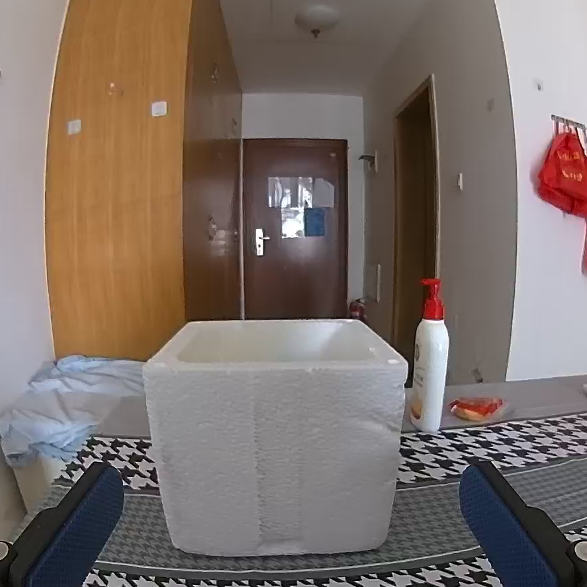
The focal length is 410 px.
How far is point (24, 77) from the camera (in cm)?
101.8
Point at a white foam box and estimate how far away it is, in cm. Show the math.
Position in the image: (274, 421)
Opposite edges: (152, 439), (399, 435)
Apparent span = sqrt((399 - 152)**2 + (439 - 435)**2) = 247 px
Physical span ~ 17.4 cm
Depth = focal length * physical span / apparent span = 410 * 17.4 / 247 = 28.9 cm
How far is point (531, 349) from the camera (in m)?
1.466
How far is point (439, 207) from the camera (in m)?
2.086
